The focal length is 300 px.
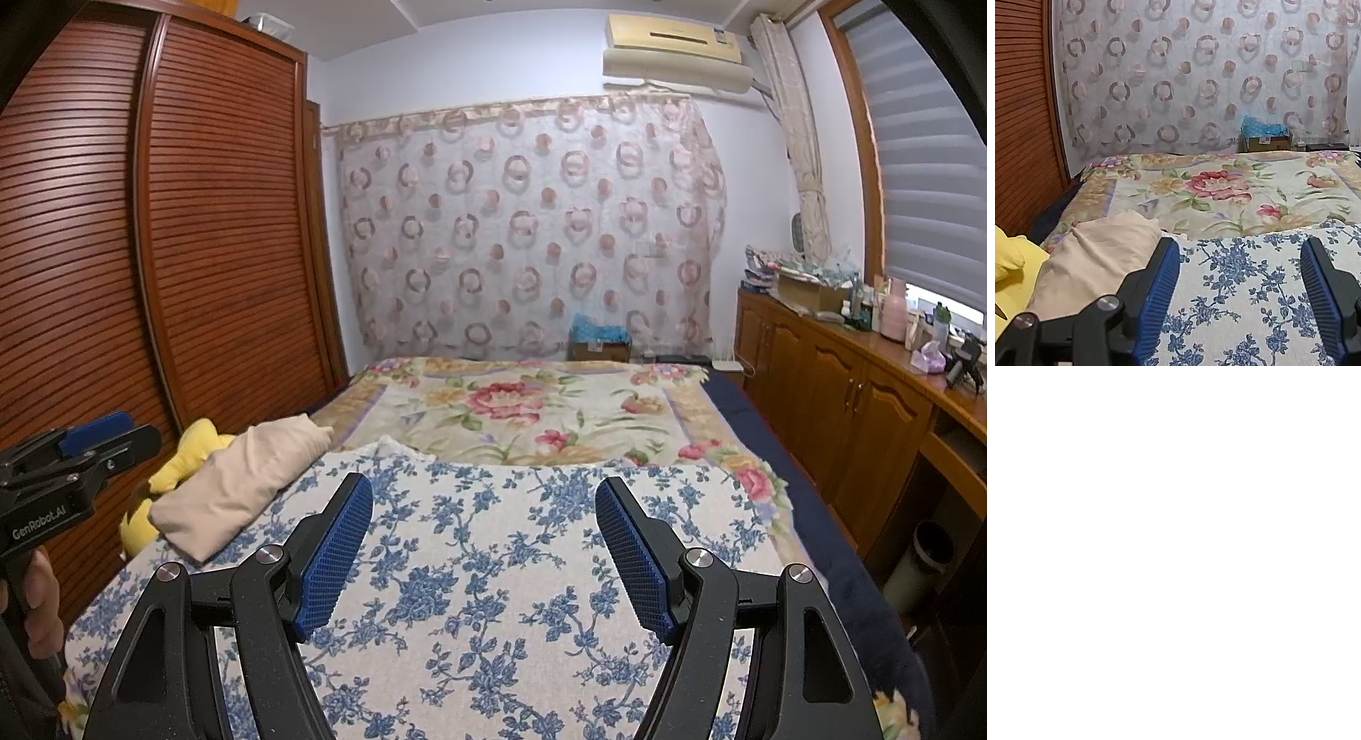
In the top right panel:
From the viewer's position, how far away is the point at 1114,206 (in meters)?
1.102

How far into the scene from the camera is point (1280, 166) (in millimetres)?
1366

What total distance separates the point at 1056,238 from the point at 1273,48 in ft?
5.994

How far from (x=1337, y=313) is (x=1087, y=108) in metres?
2.248

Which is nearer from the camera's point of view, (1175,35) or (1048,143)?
(1048,143)

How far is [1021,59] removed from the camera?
36.24 inches

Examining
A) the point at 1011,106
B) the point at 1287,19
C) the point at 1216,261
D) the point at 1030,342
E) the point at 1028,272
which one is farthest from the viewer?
the point at 1287,19

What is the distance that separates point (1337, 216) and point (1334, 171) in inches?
16.28

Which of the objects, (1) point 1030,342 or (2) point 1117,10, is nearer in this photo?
(1) point 1030,342

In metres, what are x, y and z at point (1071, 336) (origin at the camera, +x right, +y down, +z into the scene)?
(-0.032, 0.042, 0.073)

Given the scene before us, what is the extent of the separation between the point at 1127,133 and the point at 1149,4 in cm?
93.6

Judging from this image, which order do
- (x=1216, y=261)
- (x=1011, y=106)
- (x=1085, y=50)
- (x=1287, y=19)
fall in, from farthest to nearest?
(x=1085, y=50) > (x=1287, y=19) > (x=1011, y=106) > (x=1216, y=261)

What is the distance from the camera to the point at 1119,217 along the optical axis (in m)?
0.440

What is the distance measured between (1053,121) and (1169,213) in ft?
2.115

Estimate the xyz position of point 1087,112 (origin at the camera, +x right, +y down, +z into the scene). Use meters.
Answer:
(-0.693, -0.507, 2.128)

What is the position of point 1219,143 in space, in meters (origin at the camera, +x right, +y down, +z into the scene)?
(0.296, -0.292, 2.178)

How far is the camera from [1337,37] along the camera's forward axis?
1.746 meters

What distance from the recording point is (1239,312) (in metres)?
0.318

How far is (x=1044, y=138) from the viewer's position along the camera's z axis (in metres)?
1.135

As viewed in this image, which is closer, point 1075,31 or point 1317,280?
point 1317,280

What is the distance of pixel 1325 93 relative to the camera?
76.15 inches

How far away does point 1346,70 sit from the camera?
1840 millimetres

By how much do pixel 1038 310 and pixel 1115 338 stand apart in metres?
0.291
